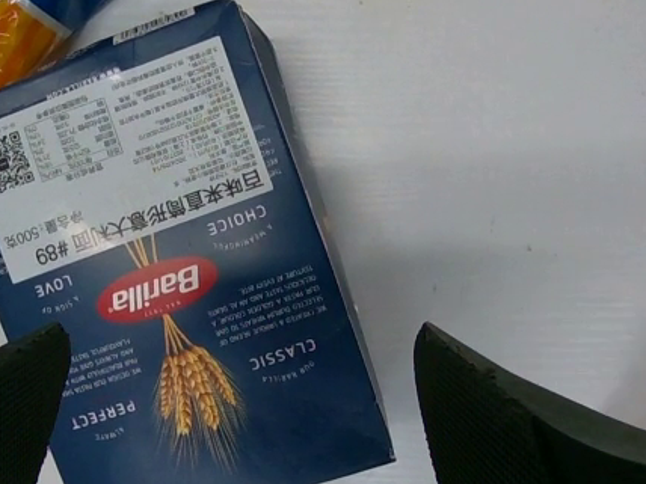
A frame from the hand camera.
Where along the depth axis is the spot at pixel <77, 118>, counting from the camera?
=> 22.8 centimeters
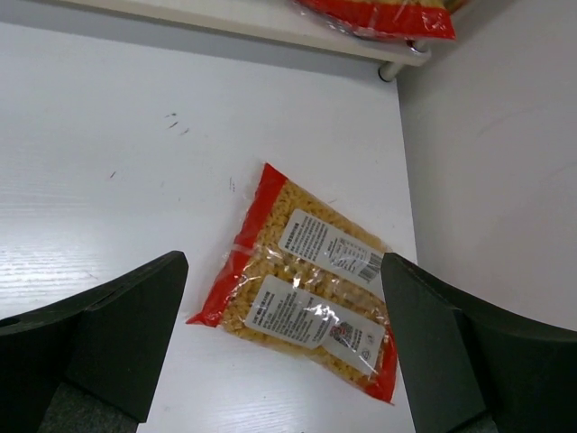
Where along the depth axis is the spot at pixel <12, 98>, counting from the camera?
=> 32.8 centimeters
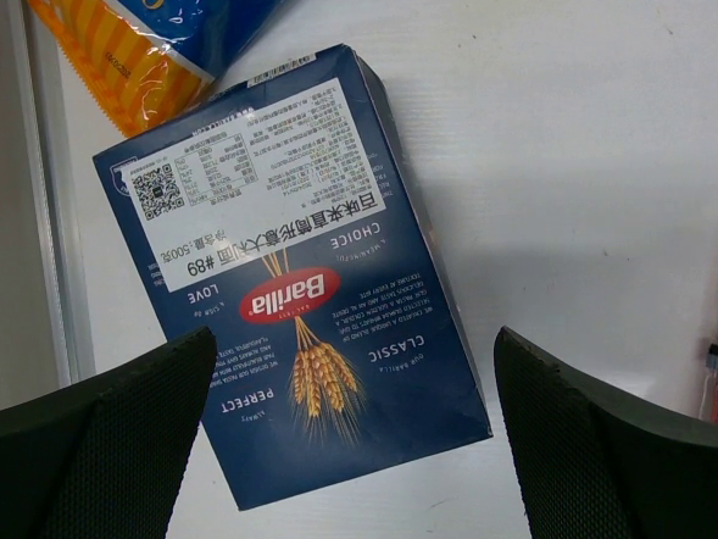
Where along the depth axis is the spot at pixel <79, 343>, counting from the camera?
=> 34.8 centimeters
